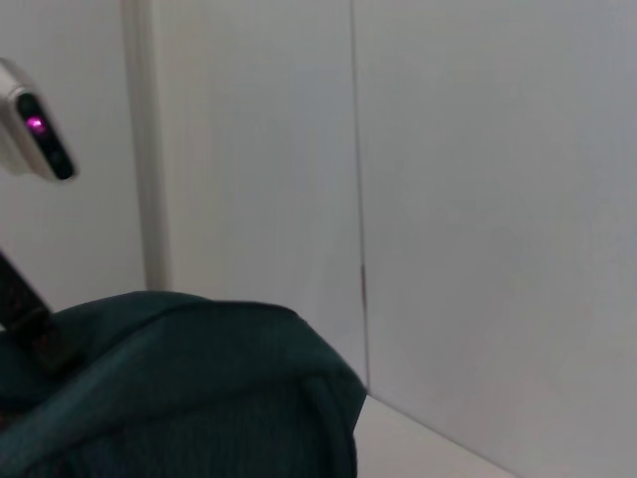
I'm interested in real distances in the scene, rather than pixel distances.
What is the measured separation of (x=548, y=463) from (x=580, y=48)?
319 millimetres

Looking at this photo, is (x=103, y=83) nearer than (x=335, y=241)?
No

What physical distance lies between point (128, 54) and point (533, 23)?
40.17 inches

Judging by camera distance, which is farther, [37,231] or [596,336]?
[37,231]

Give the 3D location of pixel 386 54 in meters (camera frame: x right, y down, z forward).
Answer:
(0.057, -0.174, 0.564)

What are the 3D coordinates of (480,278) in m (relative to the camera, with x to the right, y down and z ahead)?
(0.131, 0.032, 0.512)

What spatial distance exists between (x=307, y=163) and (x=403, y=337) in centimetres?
23.6

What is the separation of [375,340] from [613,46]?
0.369 m

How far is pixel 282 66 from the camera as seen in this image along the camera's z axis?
72.4 centimetres

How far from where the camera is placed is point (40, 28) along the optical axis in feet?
4.015

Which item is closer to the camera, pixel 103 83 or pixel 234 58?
pixel 234 58

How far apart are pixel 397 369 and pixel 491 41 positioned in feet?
1.087

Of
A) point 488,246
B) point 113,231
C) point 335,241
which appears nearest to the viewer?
point 488,246

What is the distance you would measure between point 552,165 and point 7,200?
1151 millimetres

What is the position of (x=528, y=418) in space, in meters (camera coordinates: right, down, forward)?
(0.166, 0.146, 0.498)

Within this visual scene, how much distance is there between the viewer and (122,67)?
4.219ft

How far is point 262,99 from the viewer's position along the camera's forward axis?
77.5cm

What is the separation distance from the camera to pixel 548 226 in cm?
44.8

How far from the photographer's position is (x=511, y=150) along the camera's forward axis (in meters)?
0.465

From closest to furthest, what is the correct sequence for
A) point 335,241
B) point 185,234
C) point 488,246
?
point 488,246
point 335,241
point 185,234

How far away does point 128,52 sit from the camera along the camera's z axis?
125.6cm

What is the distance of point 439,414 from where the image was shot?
58.4 centimetres

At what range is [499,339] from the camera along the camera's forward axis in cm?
50.7
